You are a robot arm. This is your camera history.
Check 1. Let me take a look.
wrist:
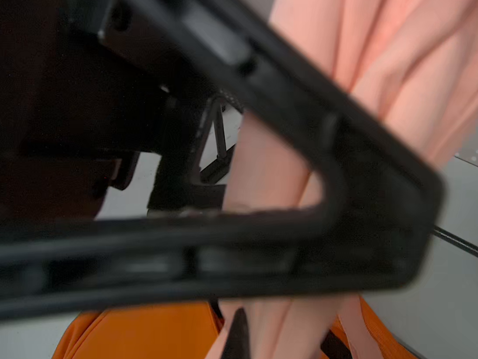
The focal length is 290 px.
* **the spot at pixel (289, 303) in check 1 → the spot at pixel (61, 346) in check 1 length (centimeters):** 29.1
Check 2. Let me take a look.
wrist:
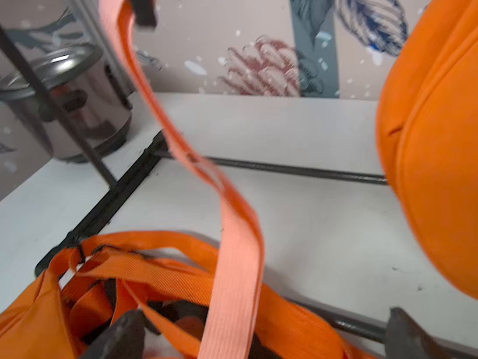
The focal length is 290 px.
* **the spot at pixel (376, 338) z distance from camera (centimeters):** 27.5
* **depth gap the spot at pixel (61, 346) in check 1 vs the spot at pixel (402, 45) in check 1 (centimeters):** 22.1
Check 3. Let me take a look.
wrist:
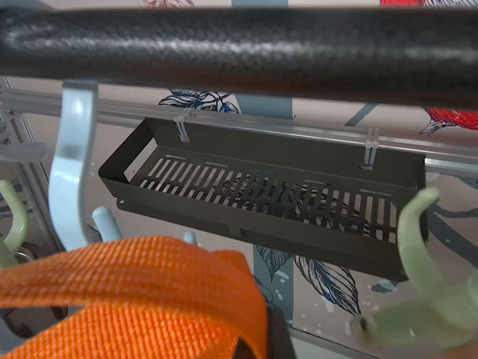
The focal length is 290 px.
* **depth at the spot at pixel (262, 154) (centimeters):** 42.5
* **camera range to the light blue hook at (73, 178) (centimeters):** 10.0
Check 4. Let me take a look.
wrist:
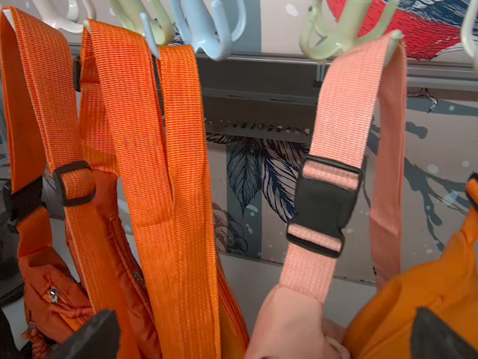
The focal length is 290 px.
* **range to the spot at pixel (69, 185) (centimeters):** 24.2
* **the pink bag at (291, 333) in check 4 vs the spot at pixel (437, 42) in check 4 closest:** pink bag at (291, 333) in check 4
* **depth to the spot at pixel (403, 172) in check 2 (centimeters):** 17.9
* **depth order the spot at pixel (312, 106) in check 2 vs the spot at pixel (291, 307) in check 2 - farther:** spot at pixel (312, 106) in check 2
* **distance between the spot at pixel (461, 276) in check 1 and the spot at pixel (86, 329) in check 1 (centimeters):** 45.4
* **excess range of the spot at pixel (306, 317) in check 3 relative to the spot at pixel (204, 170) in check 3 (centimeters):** 16.4
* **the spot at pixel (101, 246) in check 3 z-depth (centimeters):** 8.0
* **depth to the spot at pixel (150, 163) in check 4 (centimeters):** 25.1
